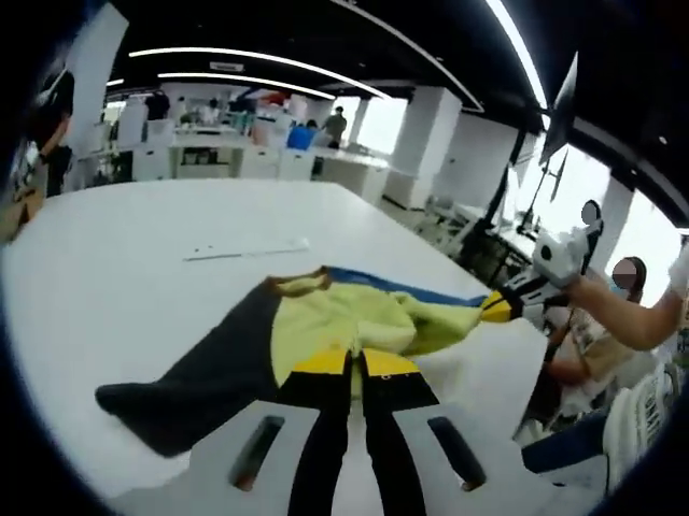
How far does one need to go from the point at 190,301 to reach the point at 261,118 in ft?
18.743

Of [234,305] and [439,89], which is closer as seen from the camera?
[234,305]

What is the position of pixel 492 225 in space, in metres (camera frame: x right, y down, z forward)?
(0.539, -0.117, 0.768)

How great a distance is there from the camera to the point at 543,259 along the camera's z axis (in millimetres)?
249

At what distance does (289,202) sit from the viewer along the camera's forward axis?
76.4 cm

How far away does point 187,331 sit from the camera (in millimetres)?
247

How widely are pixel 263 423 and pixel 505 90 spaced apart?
167.31 inches

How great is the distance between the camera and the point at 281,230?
577mm

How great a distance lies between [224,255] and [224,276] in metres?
0.069

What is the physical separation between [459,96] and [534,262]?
452.1 cm

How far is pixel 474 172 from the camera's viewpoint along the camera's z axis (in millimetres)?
3692

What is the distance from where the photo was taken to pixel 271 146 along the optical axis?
80.13 inches

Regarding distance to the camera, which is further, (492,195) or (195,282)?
(492,195)

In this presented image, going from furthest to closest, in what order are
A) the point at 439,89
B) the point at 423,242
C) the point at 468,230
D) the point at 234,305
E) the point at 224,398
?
the point at 439,89
the point at 468,230
the point at 423,242
the point at 234,305
the point at 224,398

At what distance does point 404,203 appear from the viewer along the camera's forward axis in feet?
12.769

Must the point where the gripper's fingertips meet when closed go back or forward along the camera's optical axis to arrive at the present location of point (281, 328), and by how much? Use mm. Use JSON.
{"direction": "forward", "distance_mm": 191}

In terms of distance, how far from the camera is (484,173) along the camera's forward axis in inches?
139.40

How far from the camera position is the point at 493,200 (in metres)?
0.745

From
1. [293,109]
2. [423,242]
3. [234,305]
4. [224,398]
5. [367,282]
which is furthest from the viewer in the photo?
[293,109]

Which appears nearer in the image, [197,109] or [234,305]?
[234,305]

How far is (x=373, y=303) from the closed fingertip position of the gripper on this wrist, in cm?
29.7

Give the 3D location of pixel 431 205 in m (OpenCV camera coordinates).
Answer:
(1.133, -0.724, 3.171)

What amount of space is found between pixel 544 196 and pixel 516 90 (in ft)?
5.635

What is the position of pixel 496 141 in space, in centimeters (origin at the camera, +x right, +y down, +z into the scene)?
(266.0, -212.0, 325.5)

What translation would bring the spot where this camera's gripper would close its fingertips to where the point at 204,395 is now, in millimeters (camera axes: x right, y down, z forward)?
(-170, 111, 59)

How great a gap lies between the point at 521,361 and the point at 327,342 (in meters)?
0.424

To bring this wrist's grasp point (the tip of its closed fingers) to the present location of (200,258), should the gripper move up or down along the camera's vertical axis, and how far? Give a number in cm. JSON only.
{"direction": "up", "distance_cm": 4.4}
